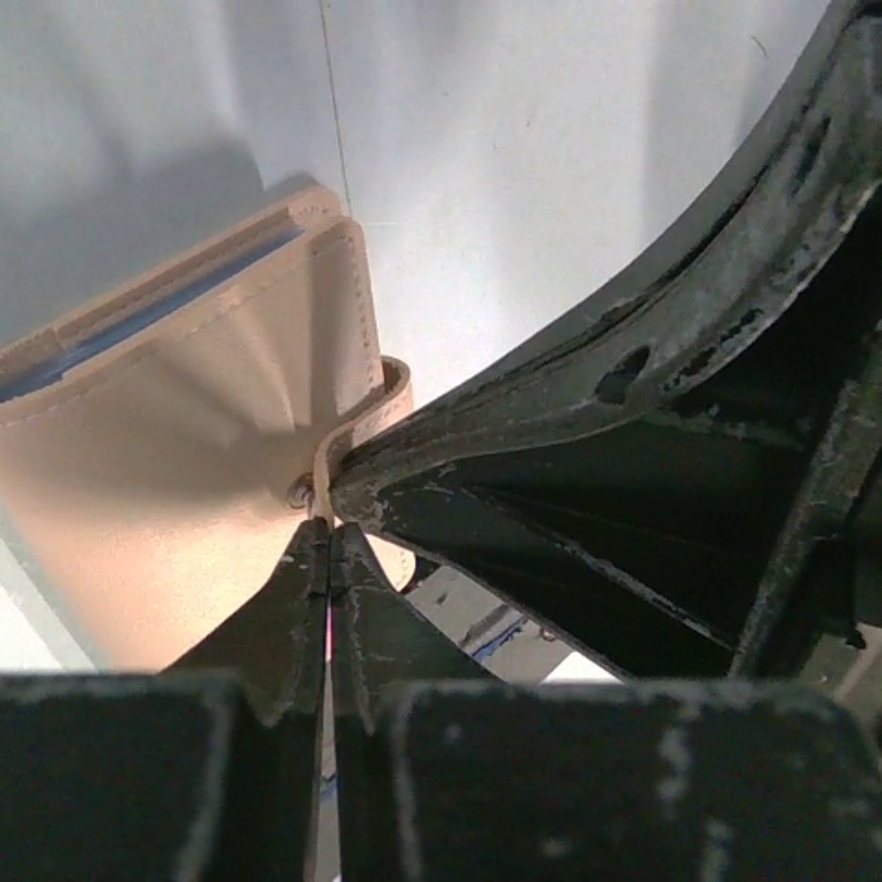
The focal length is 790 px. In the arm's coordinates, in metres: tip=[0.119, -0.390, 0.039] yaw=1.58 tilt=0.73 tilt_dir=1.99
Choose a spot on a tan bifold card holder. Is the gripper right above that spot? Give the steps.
Tan bifold card holder: at (153, 423)
Spot straight below the gripper: (284, 504)
Offset right in the picture ~ -0.025 m
Offset up in the picture ~ 0.030 m
Picture right, in the arm's axes = (cos(yaw), sin(yaw)) = (cos(1.58), sin(1.58)) = (-0.009, 1.000)
Picture up, in the arm's axes = (-sin(yaw), cos(yaw)) = (-1.000, -0.009)
Move = offset right * picture right + offset up * picture up = -0.025 * (-0.009, 1.000) + 0.030 * (-1.000, -0.009) = (-0.030, -0.025) m
Target = tip + move = (0.119, -0.390) + (-0.030, -0.025) = (0.089, -0.415) m
Length of the move = sqrt((-0.030)**2 + (-0.025)**2) = 0.039 m
Lined up (within 0.02 m)? 0.039 >= 0.02, so no
